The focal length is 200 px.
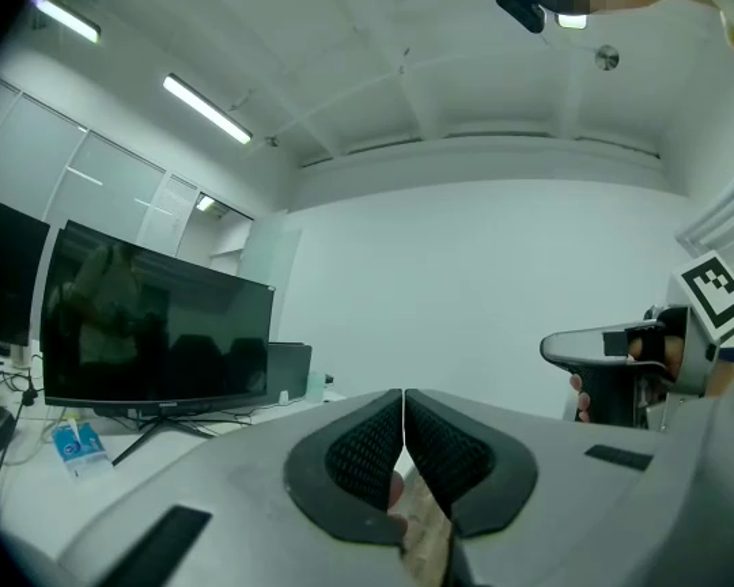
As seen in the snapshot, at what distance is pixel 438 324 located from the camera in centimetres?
142.9

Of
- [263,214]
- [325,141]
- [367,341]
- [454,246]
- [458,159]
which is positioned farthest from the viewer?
[263,214]

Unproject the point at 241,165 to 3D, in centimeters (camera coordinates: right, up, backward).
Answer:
(-193.3, 187.7, -258.0)

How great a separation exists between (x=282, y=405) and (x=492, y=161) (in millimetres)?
2640

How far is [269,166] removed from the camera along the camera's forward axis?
116.80 inches

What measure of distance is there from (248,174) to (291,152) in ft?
3.265

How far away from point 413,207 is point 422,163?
845mm

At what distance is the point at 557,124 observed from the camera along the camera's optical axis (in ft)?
3.820

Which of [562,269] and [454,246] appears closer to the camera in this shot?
[562,269]

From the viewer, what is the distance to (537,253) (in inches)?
45.01

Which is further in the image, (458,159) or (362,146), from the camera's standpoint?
(362,146)

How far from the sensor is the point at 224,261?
3.343 m

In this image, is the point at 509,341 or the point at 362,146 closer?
the point at 509,341

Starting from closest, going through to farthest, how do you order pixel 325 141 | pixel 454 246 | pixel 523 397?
pixel 523 397, pixel 454 246, pixel 325 141

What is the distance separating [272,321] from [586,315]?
2989 mm

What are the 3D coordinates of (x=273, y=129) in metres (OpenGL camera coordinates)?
(-1.493, 2.444, -2.529)

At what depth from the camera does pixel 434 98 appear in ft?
5.436

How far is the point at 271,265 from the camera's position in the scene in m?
2.485

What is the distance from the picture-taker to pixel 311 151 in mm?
3133

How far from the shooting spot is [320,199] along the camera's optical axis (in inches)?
116.32

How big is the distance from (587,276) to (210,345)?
77.40 inches

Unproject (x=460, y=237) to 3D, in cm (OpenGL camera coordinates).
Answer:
(73.5, 45.5, -149.2)

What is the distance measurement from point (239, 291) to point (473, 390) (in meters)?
1.405
